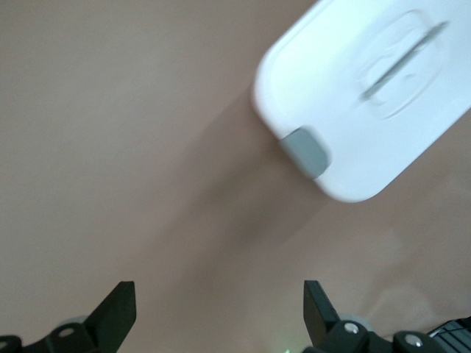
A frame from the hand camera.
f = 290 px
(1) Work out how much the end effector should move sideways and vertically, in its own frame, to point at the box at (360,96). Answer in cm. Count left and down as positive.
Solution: [-16, -15]
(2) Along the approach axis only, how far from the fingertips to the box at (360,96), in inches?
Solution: 8
